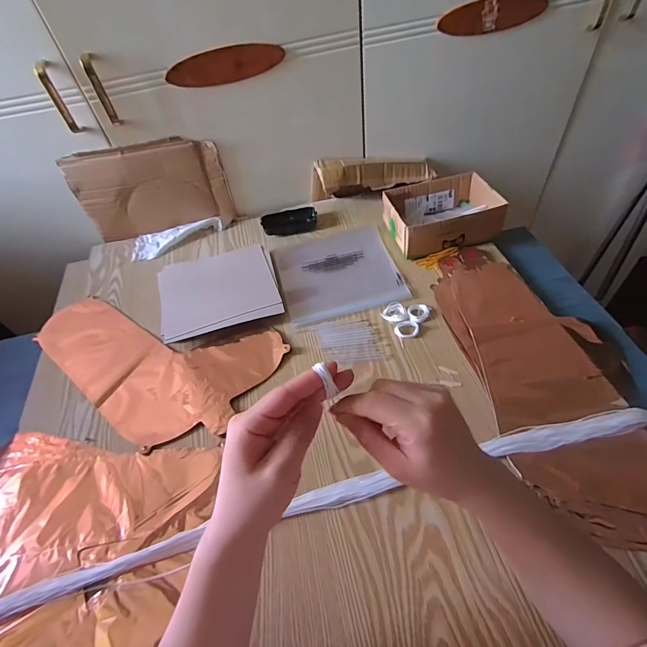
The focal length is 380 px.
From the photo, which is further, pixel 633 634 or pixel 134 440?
pixel 134 440

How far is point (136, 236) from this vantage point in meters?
0.816

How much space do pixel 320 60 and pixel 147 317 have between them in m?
0.548

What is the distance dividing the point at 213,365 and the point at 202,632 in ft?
1.199

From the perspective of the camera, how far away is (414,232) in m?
0.642

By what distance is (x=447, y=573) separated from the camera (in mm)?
392

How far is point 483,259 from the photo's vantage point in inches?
26.09

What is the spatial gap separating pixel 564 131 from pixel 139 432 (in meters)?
1.046

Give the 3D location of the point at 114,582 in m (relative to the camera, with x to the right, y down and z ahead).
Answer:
(-0.227, 0.281, 0.412)

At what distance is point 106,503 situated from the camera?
1.511 feet

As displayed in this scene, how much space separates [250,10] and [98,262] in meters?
0.531

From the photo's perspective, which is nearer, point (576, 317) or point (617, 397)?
point (617, 397)

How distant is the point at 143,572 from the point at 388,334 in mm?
431

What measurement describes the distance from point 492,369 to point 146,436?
1.585 feet

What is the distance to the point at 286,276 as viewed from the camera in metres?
0.695

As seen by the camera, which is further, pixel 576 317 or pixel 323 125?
pixel 323 125

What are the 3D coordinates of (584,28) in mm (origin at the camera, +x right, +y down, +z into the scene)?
(482, -544, 704)

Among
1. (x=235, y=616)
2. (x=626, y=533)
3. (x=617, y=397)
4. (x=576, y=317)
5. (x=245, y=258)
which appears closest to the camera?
(x=235, y=616)

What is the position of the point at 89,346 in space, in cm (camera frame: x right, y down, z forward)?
(-38.5, 3.8, 62.5)

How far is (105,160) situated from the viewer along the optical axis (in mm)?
682

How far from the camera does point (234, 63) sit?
61.6cm

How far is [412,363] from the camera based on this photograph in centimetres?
55.5

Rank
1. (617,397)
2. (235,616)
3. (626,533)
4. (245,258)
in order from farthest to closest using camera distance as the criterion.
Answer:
(245,258) > (617,397) > (626,533) > (235,616)
